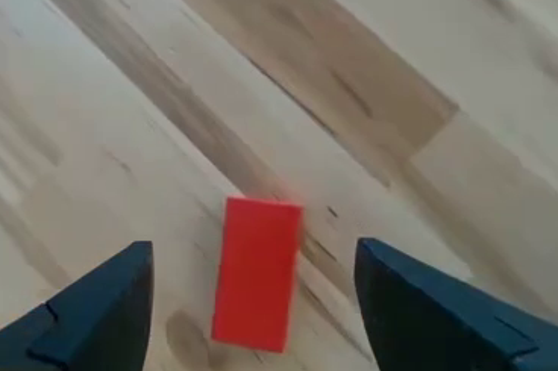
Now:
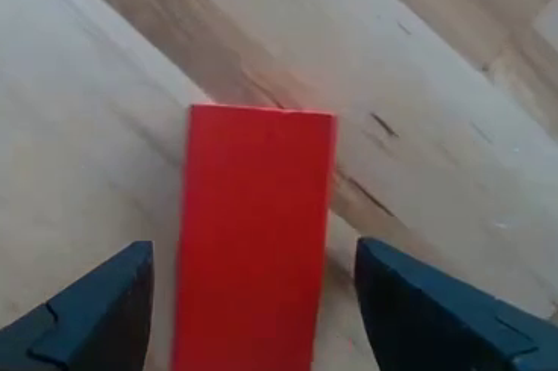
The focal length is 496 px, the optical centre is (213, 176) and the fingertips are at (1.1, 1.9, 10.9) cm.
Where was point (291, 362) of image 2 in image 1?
[275, 332]
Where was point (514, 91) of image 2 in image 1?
[403, 198]
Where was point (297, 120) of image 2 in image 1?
[281, 208]
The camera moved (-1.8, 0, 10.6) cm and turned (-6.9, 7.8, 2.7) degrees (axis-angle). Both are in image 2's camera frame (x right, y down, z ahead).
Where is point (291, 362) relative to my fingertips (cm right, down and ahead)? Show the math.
Same point in image 1: (275, 332)
Lens distortion: small
Without the rotation = (275, 332) rotated by (6.9, -7.8, -2.7) degrees = (212, 266)
Parallax in y = 266 - 362 = -96 px
Pixels from centre = 266 - 176 = 90 px
Depth = (focal length * move down - pixels from centre * move ahead) / parallax = (496 * 0 - 90 * 10.6) / (-96) = (0 - 954) / (-96) = -954 / (-96) = 9.9 cm
Right of the camera = (x - centre x) * depth / focal length = (291 - 213) * 9.9 / 496 = 1.6 cm
Down from the camera = (y - centre y) * depth / focal length = (362 - 176) * 9.9 / 496 = 3.7 cm
Offset = (right, down, depth) - fingertips = (1.6, 3.7, 9.9) - (1.1, 1.9, 10.9) = (0.5, 1.8, -1.0) cm
Would closing now pinch that exact spot? maybe
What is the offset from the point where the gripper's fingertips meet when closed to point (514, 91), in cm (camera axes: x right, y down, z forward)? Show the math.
Same point in image 1: (403, 198)
Lens distortion: small
Without the rotation = (403, 198) rotated by (6.9, -7.8, -2.7) degrees = (329, 131)
Parallax in x = 329 - 514 = -185 px
Pixels from centre = 329 - 213 = 116 px
Depth = (focal length * move right - pixels from centre * move ahead) / parallax = (496 * (-1.8) - 116 * 10.6) / (-185) = (-892.8 - 1229.6) / (-185) = -2122.4 / (-185) = 11.5 cm
Right of the camera = (x - centre x) * depth / focal length = (514 - 213) * 11.5 / 496 = 7.0 cm
Down from the camera = (y - centre y) * depth / focal length = (91 - 176) * 11.5 / 496 = -2.0 cm
Offset = (right, down, depth) - fingertips = (7.0, -2.0, 11.5) - (1.1, 1.9, 10.9) = (5.9, -3.9, 0.6) cm
Would closing now pinch that exact spot? no
